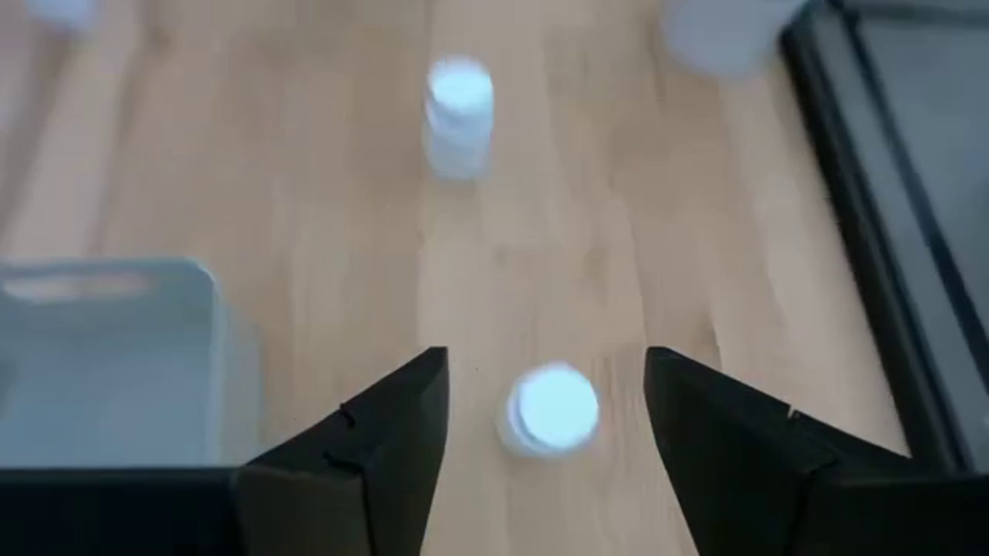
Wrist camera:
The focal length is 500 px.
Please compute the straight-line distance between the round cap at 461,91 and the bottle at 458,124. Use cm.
about 1.7 cm

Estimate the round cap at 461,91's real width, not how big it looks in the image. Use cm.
about 3.5 cm

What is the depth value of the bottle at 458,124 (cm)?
about 28.1 cm

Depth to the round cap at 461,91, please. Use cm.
about 27.5 cm

